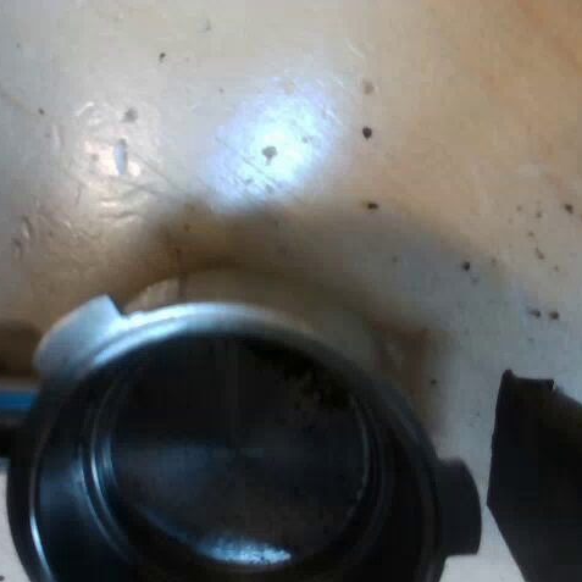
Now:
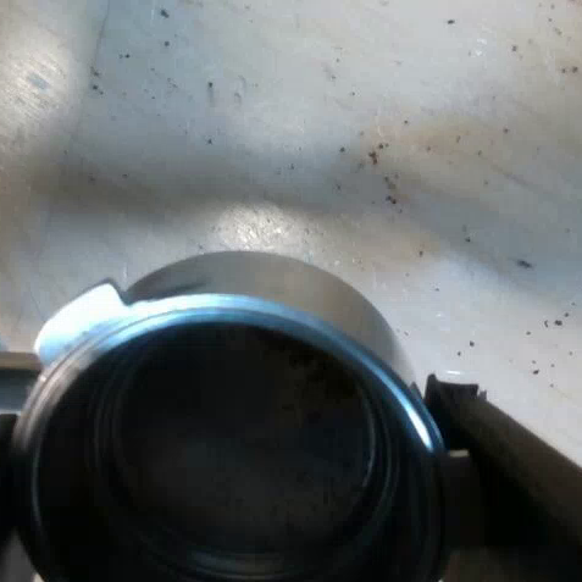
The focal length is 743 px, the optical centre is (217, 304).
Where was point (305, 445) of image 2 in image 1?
moved
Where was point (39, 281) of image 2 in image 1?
out of view
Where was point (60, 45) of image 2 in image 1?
out of view
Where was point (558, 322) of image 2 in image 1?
out of view
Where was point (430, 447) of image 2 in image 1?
moved
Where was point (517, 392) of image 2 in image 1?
out of view
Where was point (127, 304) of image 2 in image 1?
moved
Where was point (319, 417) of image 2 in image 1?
moved
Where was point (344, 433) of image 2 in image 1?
moved
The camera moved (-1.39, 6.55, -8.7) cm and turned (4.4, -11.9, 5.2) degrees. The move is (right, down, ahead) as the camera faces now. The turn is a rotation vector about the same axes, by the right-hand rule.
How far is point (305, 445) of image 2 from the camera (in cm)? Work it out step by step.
Same point in image 1: it moved, so can't triangulate
Depth by eye ≈ 13.8 cm
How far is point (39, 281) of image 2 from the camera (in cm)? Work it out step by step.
Same point in image 1: out of view, so can't triangulate
Depth by eye ≈ 27.4 cm
